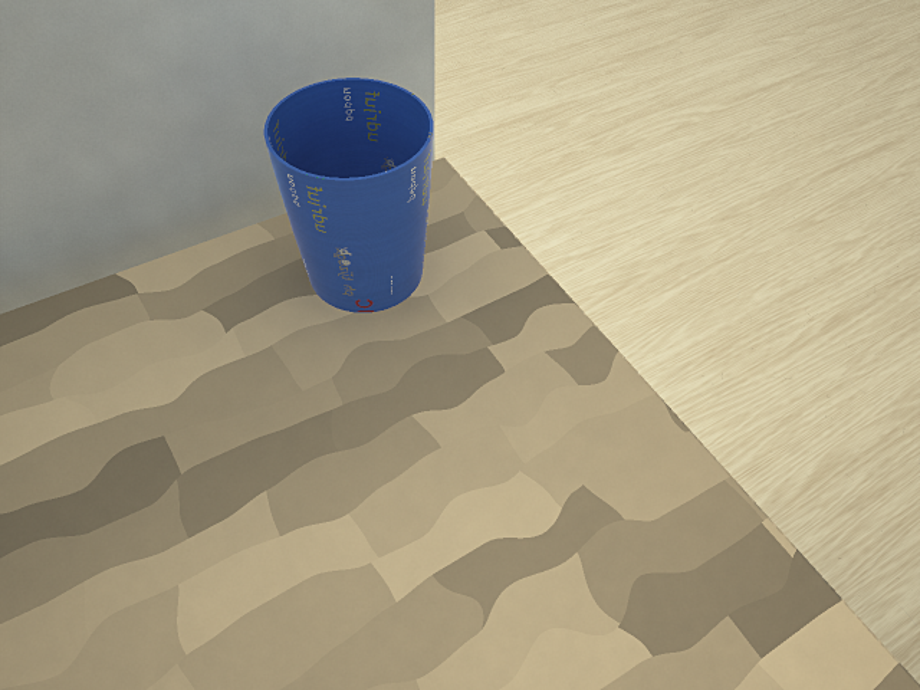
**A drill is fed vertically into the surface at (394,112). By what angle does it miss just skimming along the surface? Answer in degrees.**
roughly 3°

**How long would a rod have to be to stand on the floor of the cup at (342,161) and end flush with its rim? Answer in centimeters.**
roughly 6.0 centimetres

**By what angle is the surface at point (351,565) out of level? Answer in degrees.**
roughly 0°

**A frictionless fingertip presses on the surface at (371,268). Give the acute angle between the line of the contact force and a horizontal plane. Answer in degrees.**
roughly 4°

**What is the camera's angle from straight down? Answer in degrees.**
roughly 37°

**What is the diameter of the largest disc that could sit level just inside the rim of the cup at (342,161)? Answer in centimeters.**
roughly 5.2 centimetres

